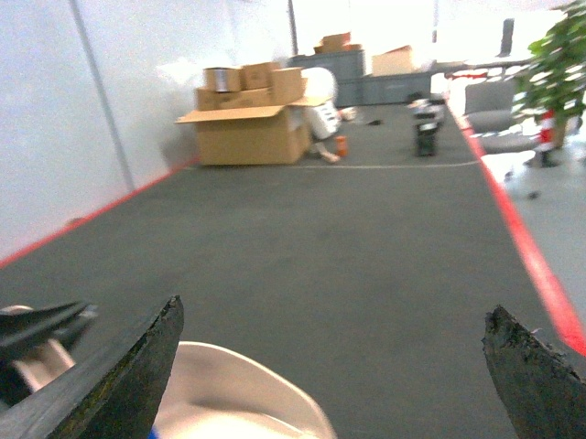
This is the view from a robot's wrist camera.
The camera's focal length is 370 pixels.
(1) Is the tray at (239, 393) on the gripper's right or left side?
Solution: left
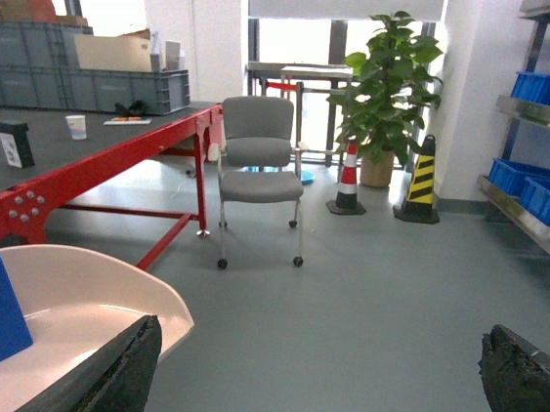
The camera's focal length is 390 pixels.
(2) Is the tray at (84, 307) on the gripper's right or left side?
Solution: left
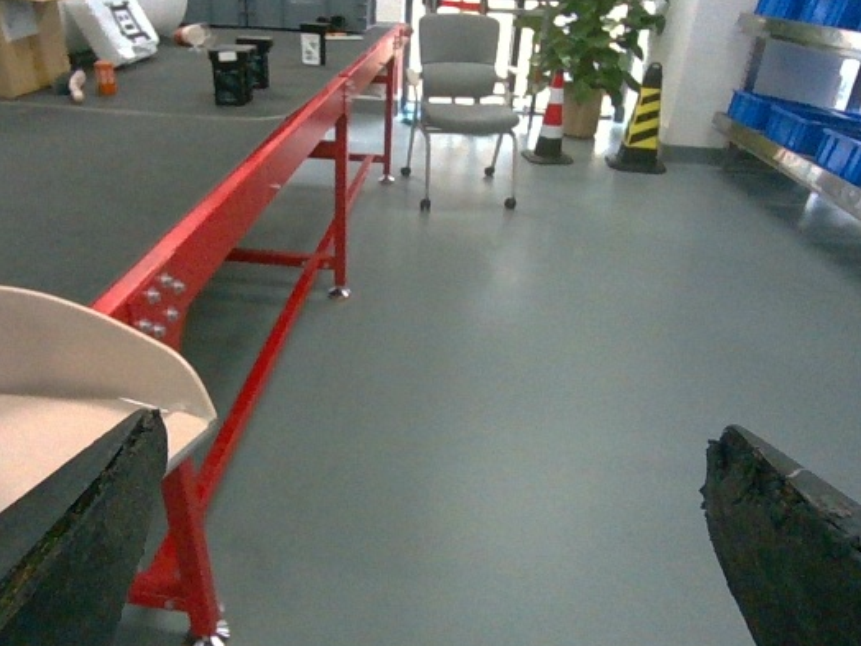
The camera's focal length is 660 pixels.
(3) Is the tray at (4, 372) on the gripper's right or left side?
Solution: left
